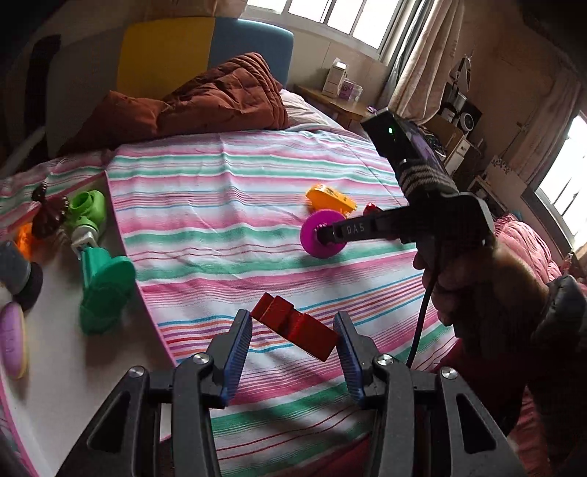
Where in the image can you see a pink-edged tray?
(73, 367)

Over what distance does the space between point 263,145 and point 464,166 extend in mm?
2417

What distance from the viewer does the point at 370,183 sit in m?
0.43

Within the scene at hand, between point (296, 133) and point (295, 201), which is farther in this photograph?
point (296, 133)

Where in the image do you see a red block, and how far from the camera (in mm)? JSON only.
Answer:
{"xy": [297, 327], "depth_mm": 101}

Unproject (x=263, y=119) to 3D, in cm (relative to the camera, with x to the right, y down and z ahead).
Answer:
(-6.3, -30.8, 43.8)

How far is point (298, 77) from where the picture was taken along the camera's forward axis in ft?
3.35

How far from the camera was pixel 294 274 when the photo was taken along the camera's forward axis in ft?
0.75

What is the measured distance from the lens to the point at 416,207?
12.6 centimetres

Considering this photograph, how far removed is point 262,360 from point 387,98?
1827 mm

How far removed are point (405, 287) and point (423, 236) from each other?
153 millimetres

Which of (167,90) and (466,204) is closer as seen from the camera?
(466,204)

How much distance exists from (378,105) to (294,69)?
759 mm

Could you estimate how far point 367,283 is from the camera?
24.7cm

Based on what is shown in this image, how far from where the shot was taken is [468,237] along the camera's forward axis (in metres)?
0.10

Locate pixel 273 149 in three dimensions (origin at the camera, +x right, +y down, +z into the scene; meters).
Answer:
(-0.034, -0.201, 0.391)

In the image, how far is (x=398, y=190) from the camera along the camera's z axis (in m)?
0.45

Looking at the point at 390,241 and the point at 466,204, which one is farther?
the point at 390,241

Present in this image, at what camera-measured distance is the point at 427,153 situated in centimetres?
12.9
